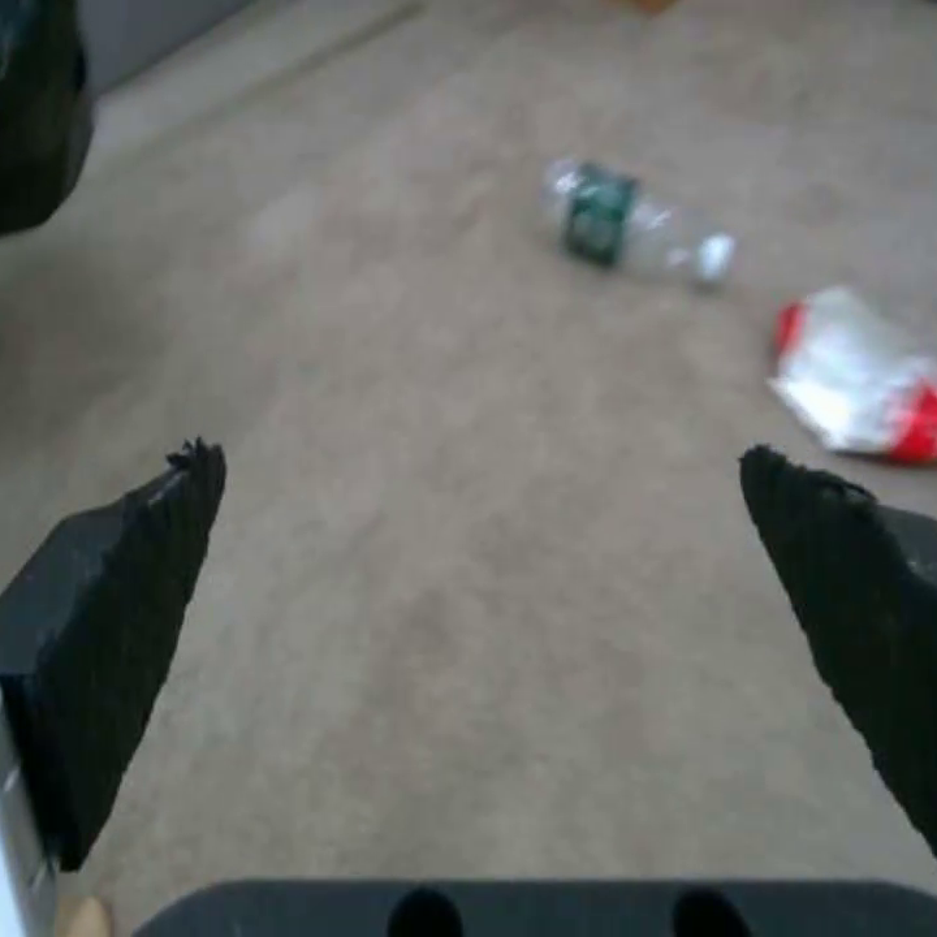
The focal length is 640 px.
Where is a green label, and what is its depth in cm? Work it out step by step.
Position in the image: (603, 197)
Endpoints: (568, 208), (627, 221)
Span in pixels = √((627 − 568)² + (221 − 208)²) = 60 px
Real span ≈ 5.5 cm
Distance from the camera = focal length × real span / span in pixels = 640 × 5.5 / 60 = 58.7 cm
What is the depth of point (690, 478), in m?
0.46
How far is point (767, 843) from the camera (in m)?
0.33
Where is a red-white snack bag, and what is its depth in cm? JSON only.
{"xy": [855, 379], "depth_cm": 47.5}
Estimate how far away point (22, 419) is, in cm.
49.6
